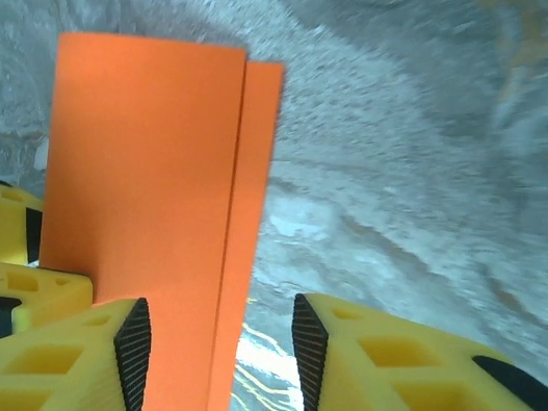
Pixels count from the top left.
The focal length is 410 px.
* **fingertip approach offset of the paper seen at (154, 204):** 0.06 metres
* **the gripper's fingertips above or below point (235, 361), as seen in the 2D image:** above
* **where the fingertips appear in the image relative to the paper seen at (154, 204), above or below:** below
